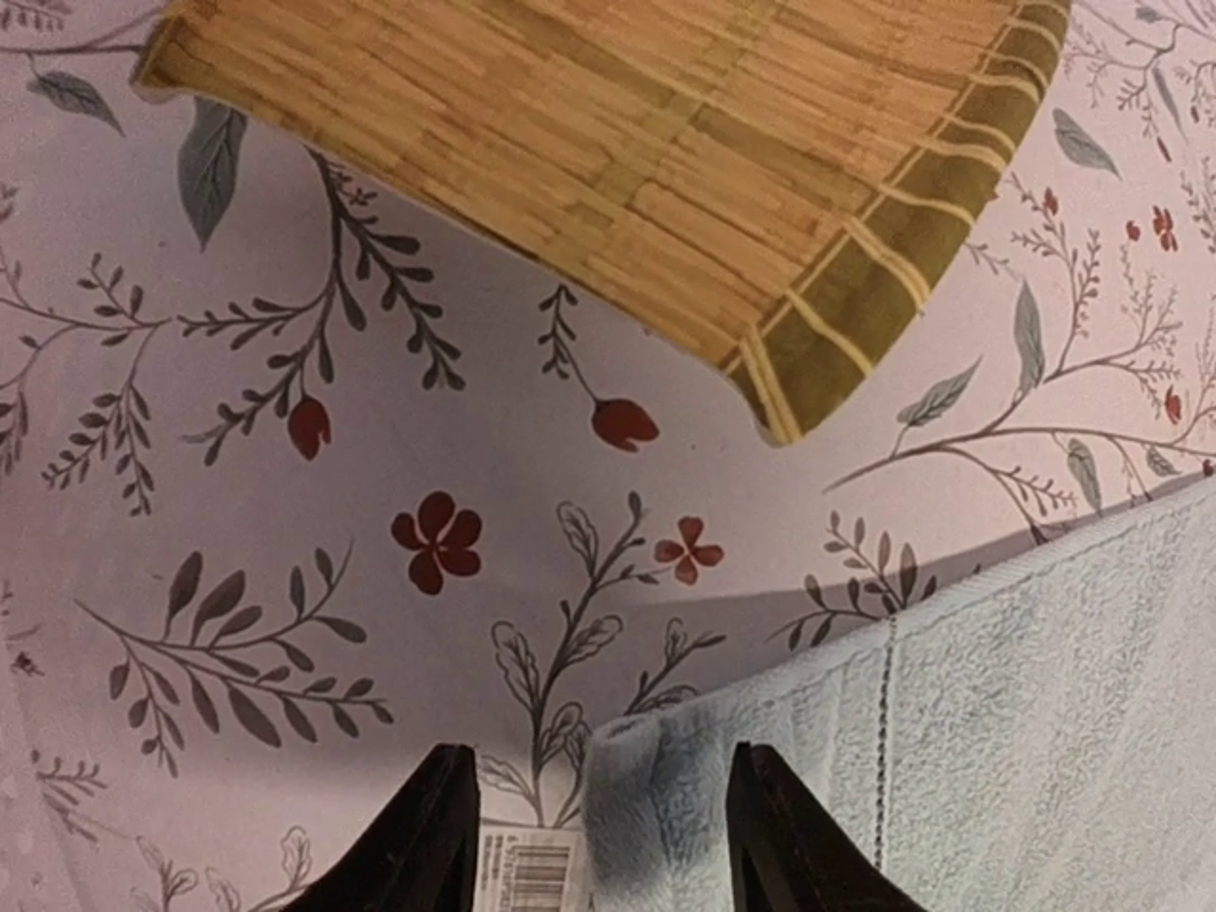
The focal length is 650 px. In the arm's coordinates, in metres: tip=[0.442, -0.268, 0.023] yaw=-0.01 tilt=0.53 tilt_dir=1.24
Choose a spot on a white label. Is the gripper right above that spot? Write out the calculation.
White label: pixel (529, 869)
Going straight down, the gripper lands at: (585, 730)
Gap right in the image ≈ -0.012 m
Gap up in the image ≈ -0.031 m
Image right, in the arm's axes = (cos(yaw), sin(yaw)) = (cos(-0.01), sin(-0.01)) = (1.000, -0.010)
Image up, in the arm's axes = (-sin(yaw), cos(yaw)) = (0.010, 1.000)
Move = gap right * image right + gap up * image up = -0.012 * (1.000, -0.010) + (-0.031) * (0.010, 1.000) = (-0.012, -0.031) m
Goal = tip + move = (0.442, -0.268) + (-0.012, -0.031) = (0.430, -0.299) m
Length of the move = sqrt((-0.012)^2 + (-0.031)^2) = 0.033 m
Lined up (within 0.02 m)? 0.033 >= 0.02, so no
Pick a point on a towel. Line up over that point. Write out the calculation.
Towel: pixel (1007, 740)
Going straight down, the gripper lands at: (585, 730)
Gap right in the image ≈ 0.103 m
Gap up in the image ≈ -0.018 m
Image right, in the arm's axes = (cos(yaw), sin(yaw)) = (cos(-0.01), sin(-0.01)) = (1.000, -0.010)
Image up, in the arm's axes = (-sin(yaw), cos(yaw)) = (0.010, 1.000)
Move = gap right * image right + gap up * image up = 0.103 * (1.000, -0.010) + (-0.018) * (0.010, 1.000) = (0.103, -0.019) m
Goal = tip + move = (0.442, -0.268) + (0.103, -0.019) = (0.545, -0.287) m
Length of the move = sqrt(0.103^2 + (-0.019)^2) = 0.105 m
Lined up before moving (within 0.02 m)? 0.105 >= 0.02, so no
